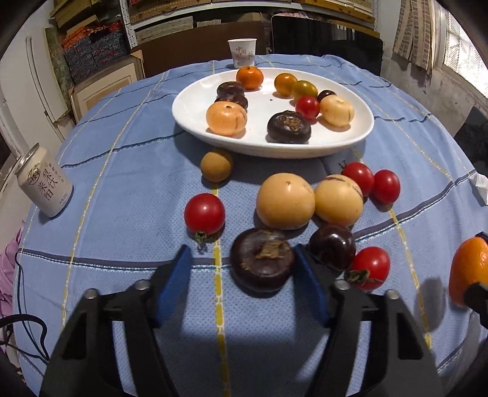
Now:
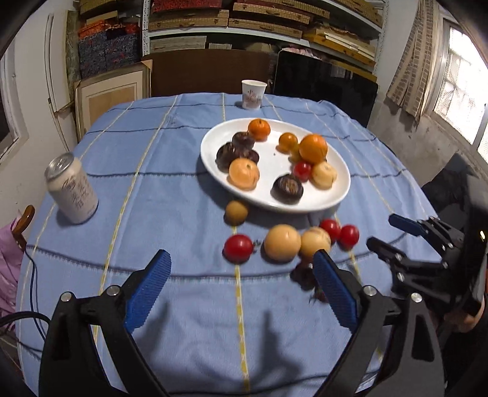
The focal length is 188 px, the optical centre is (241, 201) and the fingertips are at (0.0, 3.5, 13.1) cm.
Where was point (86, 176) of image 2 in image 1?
[54, 164]
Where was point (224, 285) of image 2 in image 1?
[196, 274]
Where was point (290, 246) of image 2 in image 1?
[296, 205]
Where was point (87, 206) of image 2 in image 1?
[57, 195]
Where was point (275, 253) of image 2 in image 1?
[273, 217]
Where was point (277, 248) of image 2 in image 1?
[274, 209]
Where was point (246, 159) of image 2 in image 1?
[227, 102]
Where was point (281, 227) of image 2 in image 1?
[279, 177]
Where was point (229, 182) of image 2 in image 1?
[207, 132]
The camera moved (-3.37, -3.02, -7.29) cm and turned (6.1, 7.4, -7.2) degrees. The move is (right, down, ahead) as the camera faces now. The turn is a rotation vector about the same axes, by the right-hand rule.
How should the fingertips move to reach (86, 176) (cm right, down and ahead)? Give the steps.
Same point in image 1: (54, 164)
Lens distortion: too large to triangulate
Depth ≈ 19.3 cm
Right of the camera ≈ -21.5 cm
Down from the camera ≈ -3.4 cm
Offset = (right, down, depth) − fingertips = (-21.5, -3.4, 19.3) − (0.0, 3.5, 13.1) = (-21.5, -6.9, 6.2) cm
Would the fingertips close on that exact spot? no
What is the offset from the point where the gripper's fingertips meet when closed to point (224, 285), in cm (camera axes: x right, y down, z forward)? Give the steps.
Same point in image 1: (196, 274)
Lens distortion: small
Corrected for the turn = (196, 274) rotated by (-6.1, -7.4, 7.2) degrees = (155, 294)
Disparity in x = 155 − 224 = -69 px
Pixels from centre = 155 − 241 = -86 px
Depth = (focal length × move right − pixels from centre × move ahead) / disparity = (188 × (-3.37) − (-86) × (-7.29)) / (-69) = (-633.56 − 626.94) / (-69) = -1260.5 / (-69) = 18.3 cm
Right of the camera ≈ -1.8 cm
Down from the camera ≈ 8.8 cm
Offset = (right, down, depth) − fingertips = (-1.8, 8.8, 18.3) − (0.0, 3.5, 13.1) = (-1.8, 5.3, 5.2) cm
Would the fingertips close on that exact spot? no
